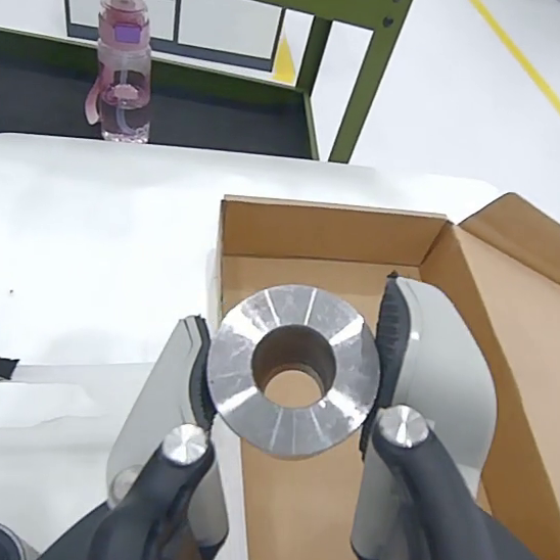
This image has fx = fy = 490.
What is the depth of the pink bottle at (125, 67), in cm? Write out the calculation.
Actual size ≈ 7.3 cm
Edge pixels: (99, 67), (150, 68)
Apparent size = √((150 - 99)² + (68 - 67)²) = 51 px
Distance from the camera = focal length × actual size / apparent size = 490 × 7.3 / 51 = 70.1 cm
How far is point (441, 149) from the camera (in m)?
1.805
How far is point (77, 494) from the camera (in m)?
0.321
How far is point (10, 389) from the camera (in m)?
0.267
